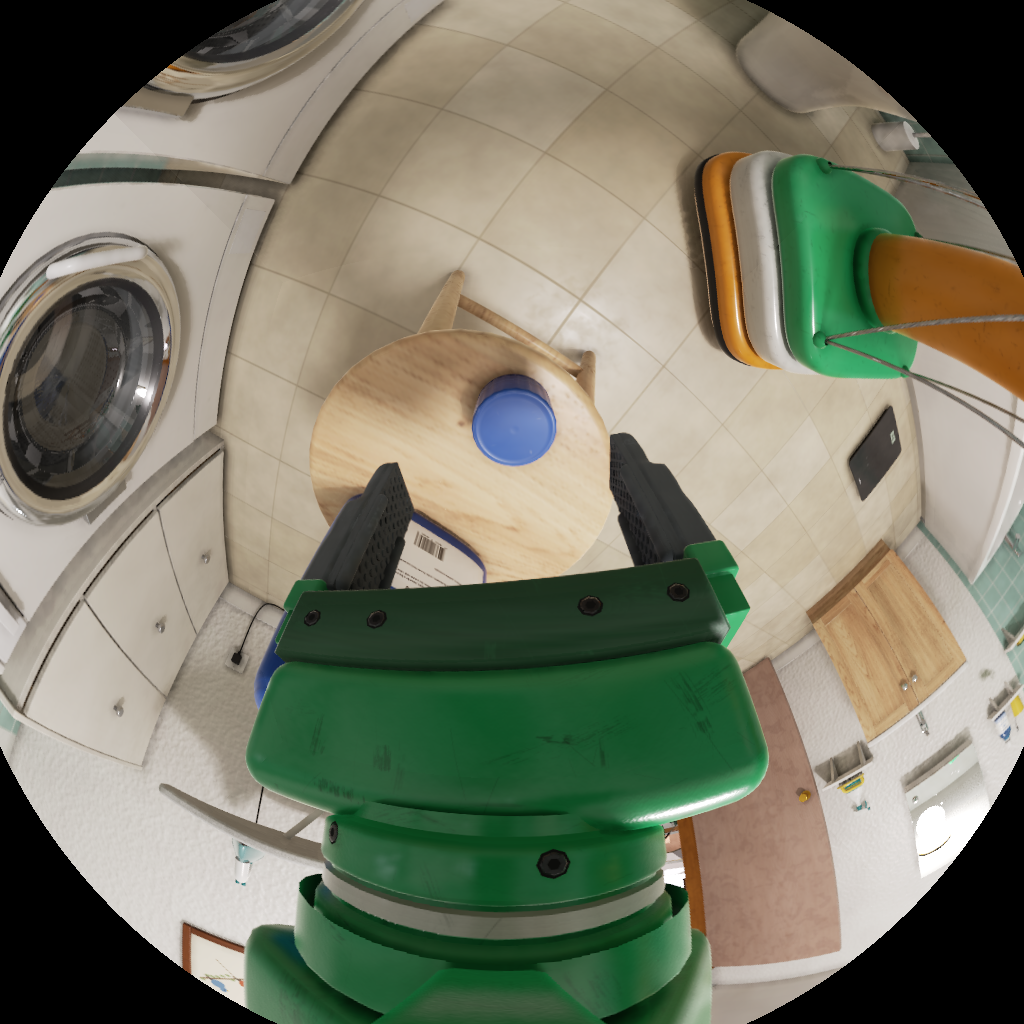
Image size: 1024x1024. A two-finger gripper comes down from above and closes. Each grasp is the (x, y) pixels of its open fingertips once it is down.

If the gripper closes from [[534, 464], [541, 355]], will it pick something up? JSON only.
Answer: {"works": true}

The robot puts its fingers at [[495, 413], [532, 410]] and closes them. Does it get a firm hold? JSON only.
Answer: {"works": false, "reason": "too_narrow"}

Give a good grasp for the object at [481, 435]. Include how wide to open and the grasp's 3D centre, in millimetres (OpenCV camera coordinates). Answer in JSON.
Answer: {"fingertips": [[462, 413], [566, 412]], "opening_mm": 77, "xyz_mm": [2, -73, 241]}

